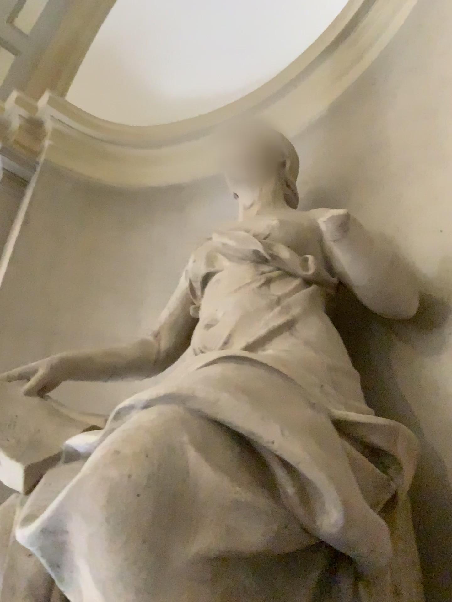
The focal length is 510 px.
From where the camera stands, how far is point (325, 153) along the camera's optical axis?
122 inches

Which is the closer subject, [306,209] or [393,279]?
[393,279]

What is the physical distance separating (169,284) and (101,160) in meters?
1.31

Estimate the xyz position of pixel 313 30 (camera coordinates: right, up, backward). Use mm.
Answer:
(643, 2008, -3771)

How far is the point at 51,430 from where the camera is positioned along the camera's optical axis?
1.61 meters

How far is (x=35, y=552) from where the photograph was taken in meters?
1.08

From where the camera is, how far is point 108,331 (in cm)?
318

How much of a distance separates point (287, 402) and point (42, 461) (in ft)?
2.51

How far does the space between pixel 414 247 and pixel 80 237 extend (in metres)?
2.27

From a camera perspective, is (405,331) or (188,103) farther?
(188,103)

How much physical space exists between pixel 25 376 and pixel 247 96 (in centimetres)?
292

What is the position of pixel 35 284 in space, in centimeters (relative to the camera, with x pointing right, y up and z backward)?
(-121, 9, -320)

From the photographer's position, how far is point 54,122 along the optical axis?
3.88m

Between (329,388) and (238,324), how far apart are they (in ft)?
1.47

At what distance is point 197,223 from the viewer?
357 cm

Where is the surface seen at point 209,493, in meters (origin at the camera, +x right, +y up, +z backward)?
(-0.03, -0.38, -0.98)

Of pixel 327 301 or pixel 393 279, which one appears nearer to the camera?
pixel 393 279

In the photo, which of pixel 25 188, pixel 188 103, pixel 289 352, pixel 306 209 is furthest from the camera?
pixel 188 103

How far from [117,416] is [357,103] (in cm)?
255

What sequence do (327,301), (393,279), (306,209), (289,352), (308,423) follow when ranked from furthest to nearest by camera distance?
(306,209) > (327,301) > (393,279) > (289,352) > (308,423)

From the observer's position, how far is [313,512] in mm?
1040

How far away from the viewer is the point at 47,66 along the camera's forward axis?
13.8 feet

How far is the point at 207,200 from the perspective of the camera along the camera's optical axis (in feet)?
12.2
